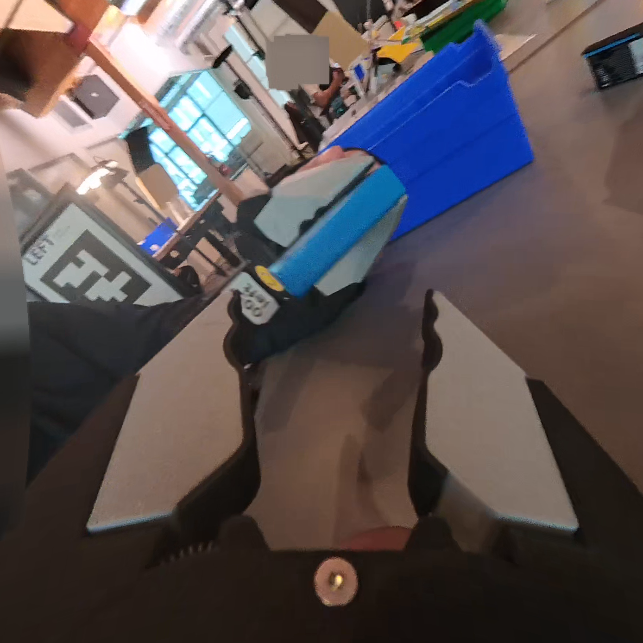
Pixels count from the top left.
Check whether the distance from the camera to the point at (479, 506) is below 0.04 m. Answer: Nope.
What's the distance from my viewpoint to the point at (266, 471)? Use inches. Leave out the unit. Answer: 12.1
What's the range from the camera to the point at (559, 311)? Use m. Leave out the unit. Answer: 0.216
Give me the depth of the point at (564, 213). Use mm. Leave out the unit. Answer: 270
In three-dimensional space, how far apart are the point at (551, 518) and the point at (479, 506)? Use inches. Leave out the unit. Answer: 0.5
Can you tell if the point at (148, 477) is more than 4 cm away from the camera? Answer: Yep.
